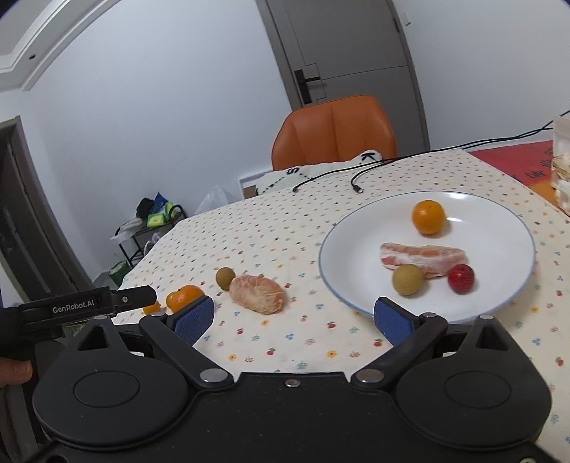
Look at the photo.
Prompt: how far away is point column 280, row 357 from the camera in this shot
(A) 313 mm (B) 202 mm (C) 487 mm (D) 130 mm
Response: B

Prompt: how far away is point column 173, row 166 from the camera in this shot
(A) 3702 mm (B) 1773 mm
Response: B

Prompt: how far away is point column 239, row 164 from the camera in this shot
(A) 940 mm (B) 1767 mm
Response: B

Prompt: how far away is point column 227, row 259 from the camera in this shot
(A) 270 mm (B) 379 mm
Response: B

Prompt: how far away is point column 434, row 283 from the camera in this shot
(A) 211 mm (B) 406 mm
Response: A

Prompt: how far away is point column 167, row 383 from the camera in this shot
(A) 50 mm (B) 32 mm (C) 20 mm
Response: A

